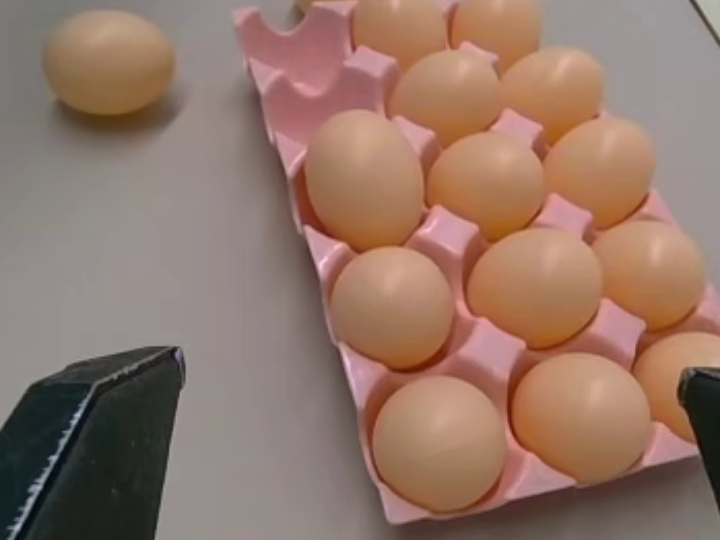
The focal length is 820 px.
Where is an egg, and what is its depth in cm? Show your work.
Pixel: (110, 62)
Edges: (44, 62), (174, 62)
Size in the image = 174 - 44 = 130 px
Actual size ≈ 4.8 cm
Depth = focal length · actual size / size in the image = 820 · 4.8 / 130 = 30.3 cm
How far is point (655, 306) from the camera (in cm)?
27.3
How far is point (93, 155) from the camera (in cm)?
31.6
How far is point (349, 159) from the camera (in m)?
0.271
